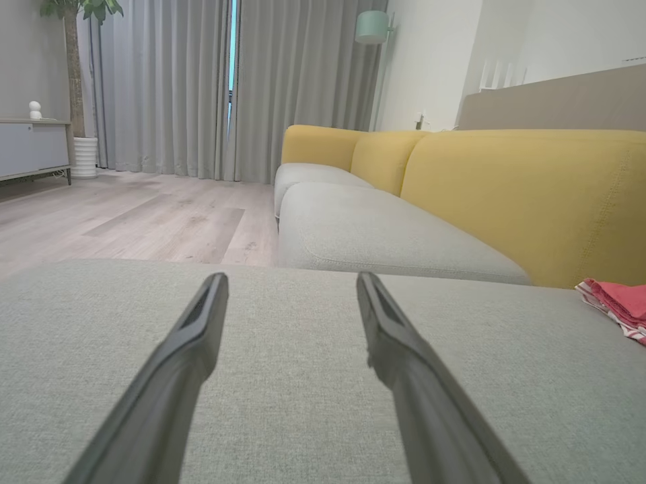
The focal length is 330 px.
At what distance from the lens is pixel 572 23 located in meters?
1.54

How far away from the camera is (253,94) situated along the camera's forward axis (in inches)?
137.55

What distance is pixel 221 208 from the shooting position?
241.1cm

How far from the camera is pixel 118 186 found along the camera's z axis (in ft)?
8.86

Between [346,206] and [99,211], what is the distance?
1.70 m

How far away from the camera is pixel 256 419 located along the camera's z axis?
0.744 feet

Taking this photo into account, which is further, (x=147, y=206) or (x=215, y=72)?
(x=215, y=72)

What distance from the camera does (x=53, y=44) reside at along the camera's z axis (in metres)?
2.59

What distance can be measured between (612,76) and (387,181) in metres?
1.04

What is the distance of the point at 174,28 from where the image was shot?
3214 millimetres

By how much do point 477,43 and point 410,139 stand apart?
0.60 meters

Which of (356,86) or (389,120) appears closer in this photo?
(389,120)

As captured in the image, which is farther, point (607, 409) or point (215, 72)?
point (215, 72)

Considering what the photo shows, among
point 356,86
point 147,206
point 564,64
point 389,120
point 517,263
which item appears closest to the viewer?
point 517,263

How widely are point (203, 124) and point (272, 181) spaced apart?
0.95 metres

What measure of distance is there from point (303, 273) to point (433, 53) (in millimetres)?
2352

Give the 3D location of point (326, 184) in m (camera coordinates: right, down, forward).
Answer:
(0.014, -0.269, 1.559)

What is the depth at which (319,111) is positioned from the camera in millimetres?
3630

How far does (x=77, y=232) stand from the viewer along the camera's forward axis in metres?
1.55

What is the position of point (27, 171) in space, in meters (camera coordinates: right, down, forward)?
(-1.986, -0.482, 1.996)

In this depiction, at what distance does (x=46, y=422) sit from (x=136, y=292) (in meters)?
0.19

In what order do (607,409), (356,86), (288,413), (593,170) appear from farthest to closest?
1. (356,86)
2. (593,170)
3. (607,409)
4. (288,413)

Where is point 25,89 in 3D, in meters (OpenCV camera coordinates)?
(-2.312, -1.206, 2.307)
